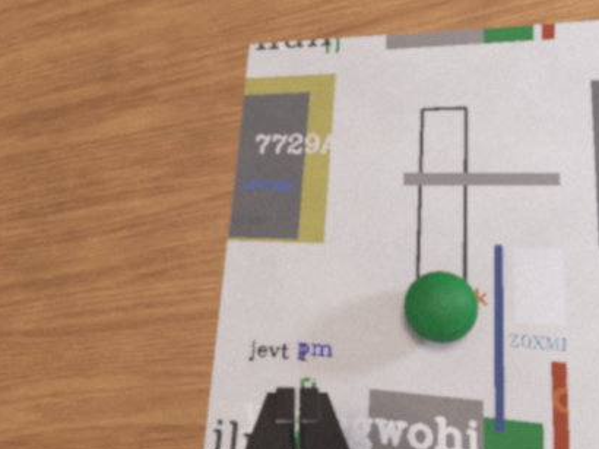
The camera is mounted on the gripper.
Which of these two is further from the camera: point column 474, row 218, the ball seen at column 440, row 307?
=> Point column 474, row 218.
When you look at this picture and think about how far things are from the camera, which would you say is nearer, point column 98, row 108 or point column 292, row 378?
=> Point column 292, row 378.
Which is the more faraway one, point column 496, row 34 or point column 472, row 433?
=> Point column 496, row 34.
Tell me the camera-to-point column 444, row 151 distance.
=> 29.2 cm.
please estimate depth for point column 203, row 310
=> 30.0 cm.
